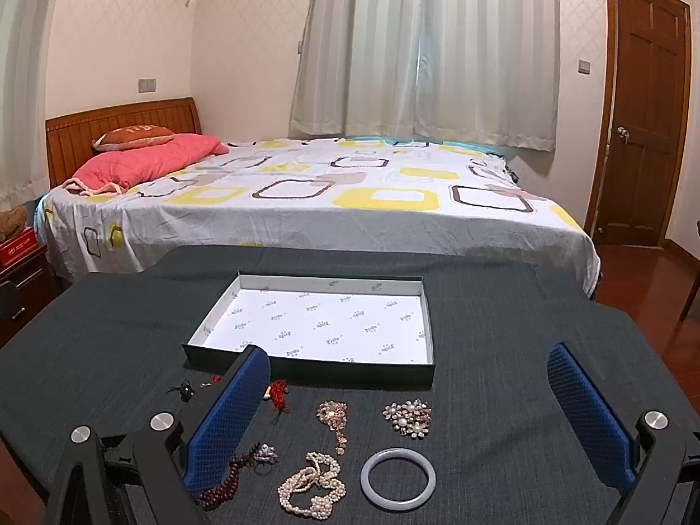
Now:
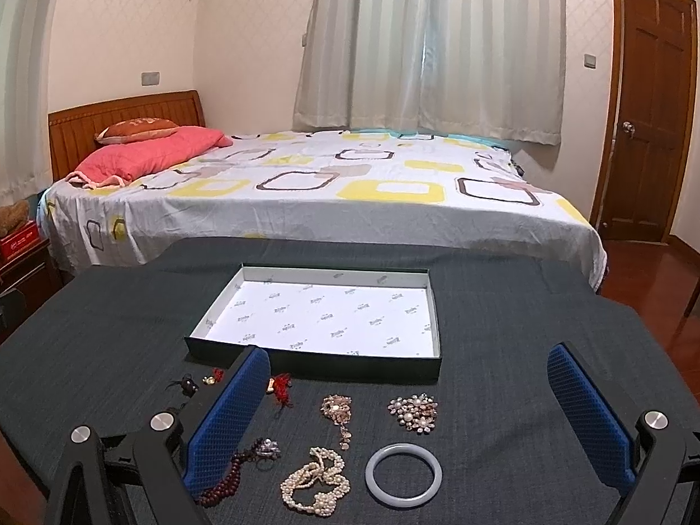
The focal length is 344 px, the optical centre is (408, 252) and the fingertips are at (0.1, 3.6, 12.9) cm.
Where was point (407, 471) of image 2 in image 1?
[403, 475]
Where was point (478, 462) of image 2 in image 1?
[472, 466]
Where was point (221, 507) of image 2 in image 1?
[220, 510]
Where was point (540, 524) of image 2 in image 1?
out of view
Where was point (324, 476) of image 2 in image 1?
[320, 480]
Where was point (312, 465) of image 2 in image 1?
[308, 469]
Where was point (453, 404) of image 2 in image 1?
[447, 410]
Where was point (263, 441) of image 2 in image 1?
[261, 447]
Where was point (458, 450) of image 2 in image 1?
[452, 454]
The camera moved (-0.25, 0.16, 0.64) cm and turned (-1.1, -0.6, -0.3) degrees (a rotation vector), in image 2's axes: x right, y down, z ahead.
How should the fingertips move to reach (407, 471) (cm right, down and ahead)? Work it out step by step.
Match in image 1: (403, 475)
Lens distortion: too large to triangulate
Depth ≈ 27.3 cm
Right of the camera ≈ 0.0 cm
Down from the camera ≈ 20.3 cm
Offset = (right, down, depth) - fingertips = (0.0, 20.3, 27.3) - (0.1, 3.6, 12.9) = (-0.1, 16.7, 14.4) cm
Between the fingers? no
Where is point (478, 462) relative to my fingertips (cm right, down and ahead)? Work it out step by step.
Match in image 1: (472, 466)
Lens distortion: too large to triangulate
Depth ≈ 28.0 cm
Right of the camera ≈ 6.7 cm
Down from the camera ≈ 20.0 cm
Offset = (right, down, depth) - fingertips = (6.7, 20.0, 28.0) - (0.1, 3.6, 12.9) = (6.6, 16.4, 15.1) cm
Between the fingers? no
